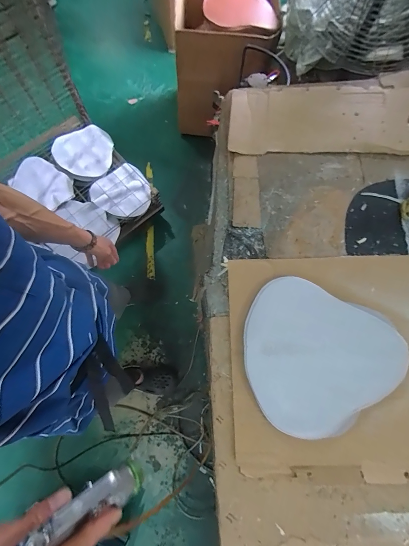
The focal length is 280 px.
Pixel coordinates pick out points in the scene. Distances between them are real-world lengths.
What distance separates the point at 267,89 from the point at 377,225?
58.0cm

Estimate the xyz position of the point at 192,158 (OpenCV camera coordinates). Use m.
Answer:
(-0.078, -0.755, 1.832)

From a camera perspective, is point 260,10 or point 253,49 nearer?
point 253,49

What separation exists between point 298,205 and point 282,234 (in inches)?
4.21

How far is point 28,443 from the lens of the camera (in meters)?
1.29

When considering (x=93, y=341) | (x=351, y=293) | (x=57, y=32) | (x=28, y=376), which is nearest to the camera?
(x=28, y=376)

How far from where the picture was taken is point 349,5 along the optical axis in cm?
95.7

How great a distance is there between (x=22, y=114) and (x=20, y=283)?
5.071 feet

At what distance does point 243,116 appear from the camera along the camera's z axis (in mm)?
898

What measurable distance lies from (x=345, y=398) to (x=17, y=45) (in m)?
1.68

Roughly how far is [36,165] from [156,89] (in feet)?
3.63

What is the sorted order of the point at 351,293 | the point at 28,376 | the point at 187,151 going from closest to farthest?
the point at 28,376, the point at 351,293, the point at 187,151

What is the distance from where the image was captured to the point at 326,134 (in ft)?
2.81

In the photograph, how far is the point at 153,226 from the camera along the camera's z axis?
1.64m

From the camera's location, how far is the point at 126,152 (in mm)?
1946

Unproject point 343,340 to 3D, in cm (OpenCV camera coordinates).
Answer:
(32.7, 15.9, 65.4)

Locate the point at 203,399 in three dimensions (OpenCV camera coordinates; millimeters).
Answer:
(-3, 600, 1324)

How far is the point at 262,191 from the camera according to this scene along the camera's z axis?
2.736 feet

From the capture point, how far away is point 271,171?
847 mm

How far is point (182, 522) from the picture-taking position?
1185 mm

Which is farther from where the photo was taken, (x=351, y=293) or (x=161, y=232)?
(x=161, y=232)

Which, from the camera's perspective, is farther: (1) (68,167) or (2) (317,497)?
(1) (68,167)

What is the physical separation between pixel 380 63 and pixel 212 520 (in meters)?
1.96
